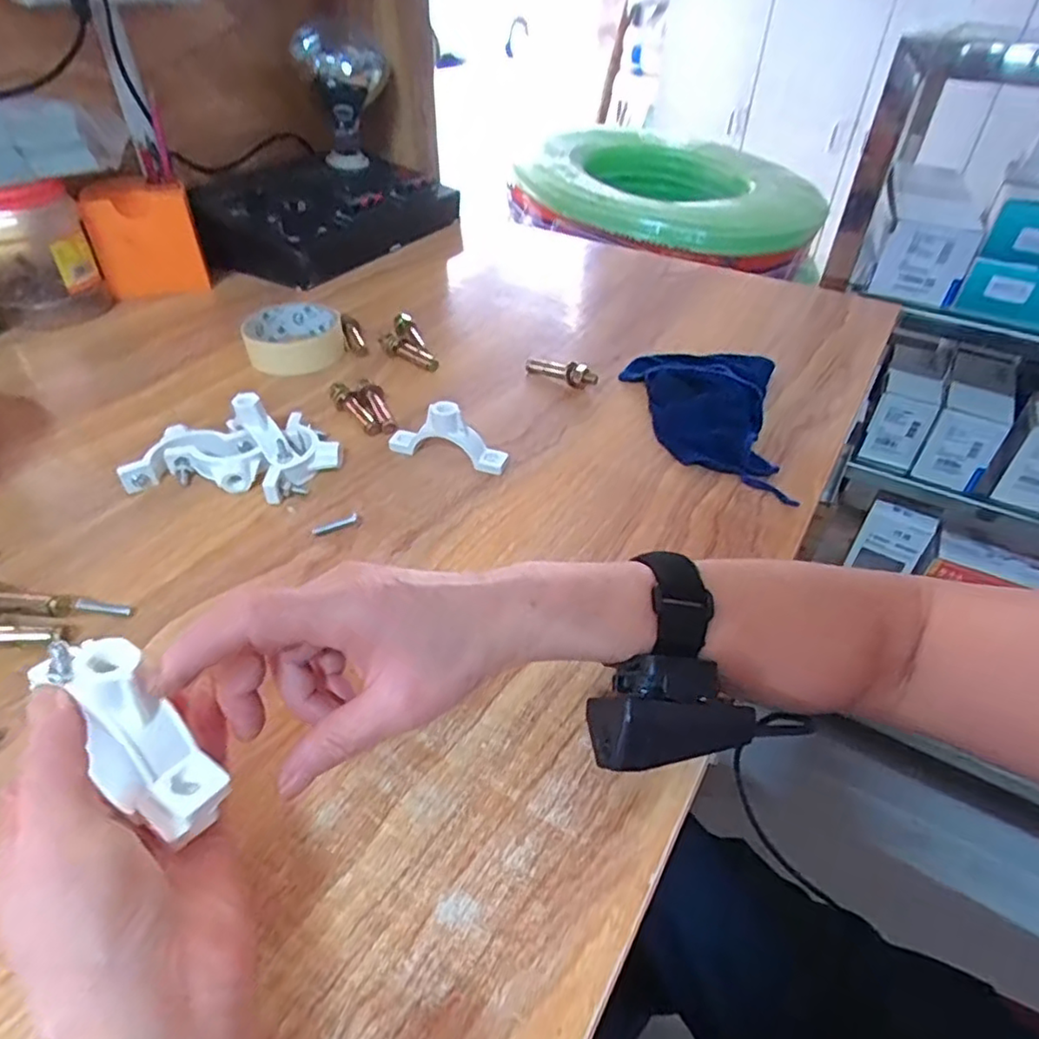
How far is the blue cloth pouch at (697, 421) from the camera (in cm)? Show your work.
Edges: (618, 375), (772, 375)
Physical span ~ 12.0 cm
Apparent span = 772 - 618 = 154 px
Focal length ~ 630 px
Depth = focal length * physical span / apparent span = 630 * 12.0 / 154 = 49.1 cm
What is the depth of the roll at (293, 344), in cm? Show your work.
Edges: (242, 339), (345, 339)
Physical span ~ 9.5 cm
Apparent span = 345 - 242 = 103 px
Depth = focal length * physical span / apparent span = 630 * 9.5 / 103 = 58.1 cm
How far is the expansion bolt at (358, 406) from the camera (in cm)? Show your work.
Edges: (334, 383), (374, 435)
Physical span ~ 5.2 cm
Apparent span = sqrt((374 - 334)**2 + (435 - 383)**2) = 66 px
Depth = focal length * physical span / apparent span = 630 * 5.2 / 66 = 49.6 cm
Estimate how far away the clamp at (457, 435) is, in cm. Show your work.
Edges: (392, 435), (508, 461)
Physical span ~ 8.5 cm
Apparent span = sqrt((508 - 392)**2 + (461 - 435)**2) = 119 px
Depth = focal length * physical span / apparent span = 630 * 8.5 / 119 = 45.0 cm
